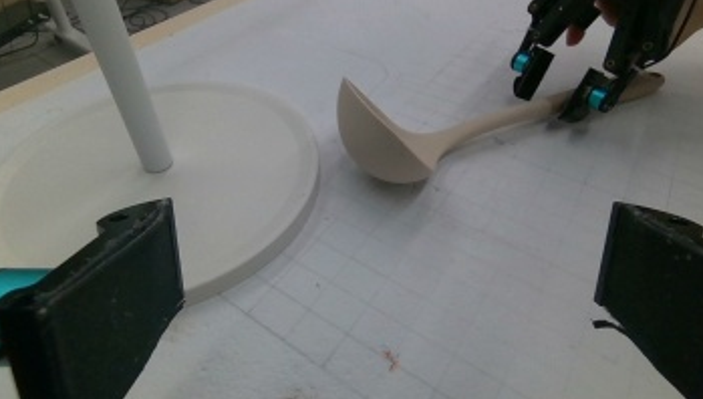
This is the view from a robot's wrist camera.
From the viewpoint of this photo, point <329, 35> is 0.470 m away.
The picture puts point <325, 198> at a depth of 0.276 m.
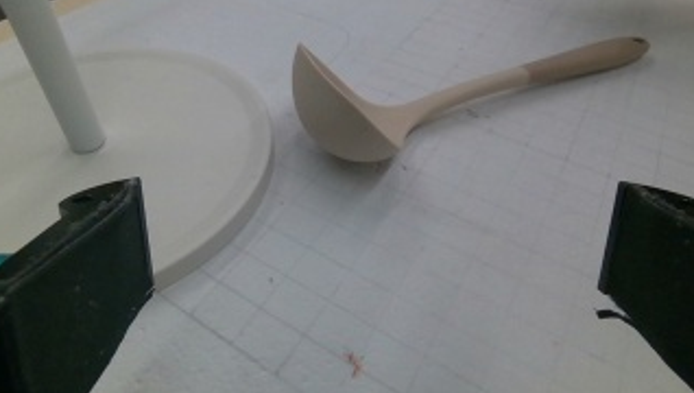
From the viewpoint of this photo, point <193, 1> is 0.427 m away.
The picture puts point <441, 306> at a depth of 0.214 m.
